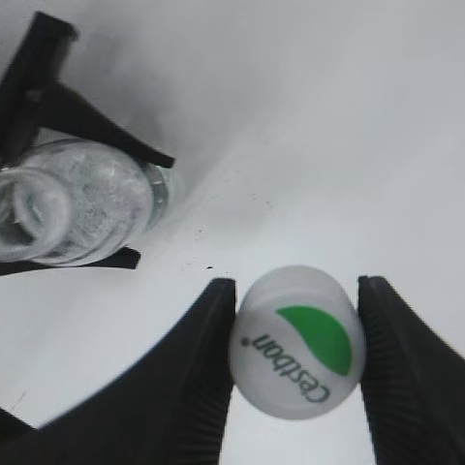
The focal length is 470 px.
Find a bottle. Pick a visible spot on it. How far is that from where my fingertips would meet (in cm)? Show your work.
Where the fingertips would meet: pixel (298, 314), depth ≈ 12.1 cm
Bottle: pixel (78, 199), depth ≈ 20.4 cm
Ahead = object depth - fingertip depth = 20.4 - 12.1 = 8.3 cm
Right of the fingertips ≈ -9.4 cm
Down from the fingertips ≈ -3.2 cm
Total distance = √(ahead² + right² + down²) = √(8.3² + (-9.4)² + (-3.2)²) = 12.9 cm
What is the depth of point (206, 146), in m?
0.327
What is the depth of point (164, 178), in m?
0.294
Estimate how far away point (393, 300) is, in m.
0.103
